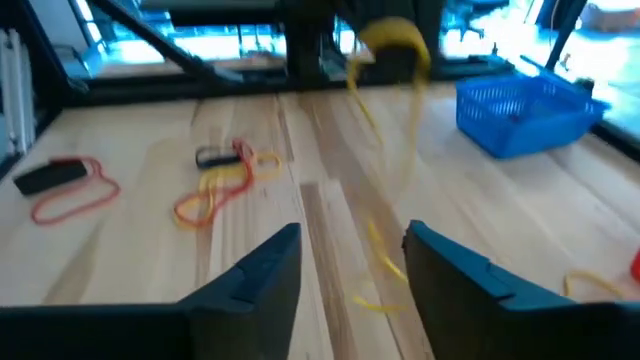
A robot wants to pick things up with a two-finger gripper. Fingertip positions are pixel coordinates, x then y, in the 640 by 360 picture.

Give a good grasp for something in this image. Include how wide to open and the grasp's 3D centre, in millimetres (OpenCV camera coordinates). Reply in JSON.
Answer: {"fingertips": [[5, 190], [100, 169]], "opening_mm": 86, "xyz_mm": [-290, 0, 345]}

